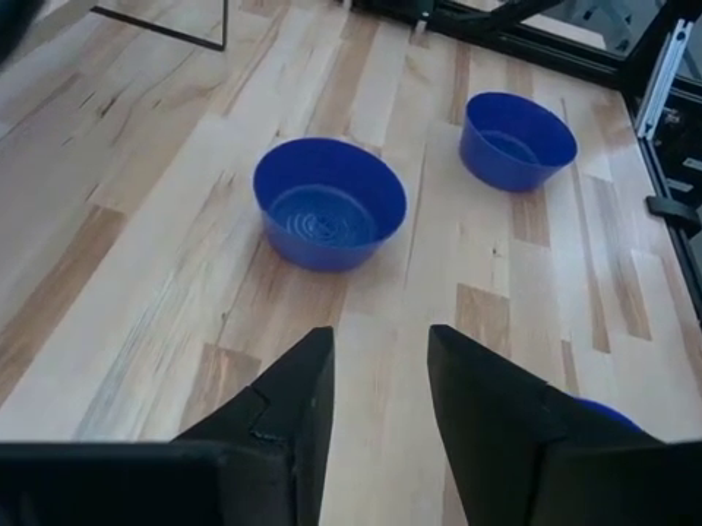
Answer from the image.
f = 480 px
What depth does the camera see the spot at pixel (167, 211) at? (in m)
0.38 meters
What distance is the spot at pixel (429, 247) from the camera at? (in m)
0.42 meters
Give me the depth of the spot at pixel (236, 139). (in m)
0.46 meters
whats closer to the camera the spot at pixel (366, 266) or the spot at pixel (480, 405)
the spot at pixel (480, 405)
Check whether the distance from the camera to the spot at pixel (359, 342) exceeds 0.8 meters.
nope
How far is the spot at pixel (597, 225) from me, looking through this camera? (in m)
0.50 meters
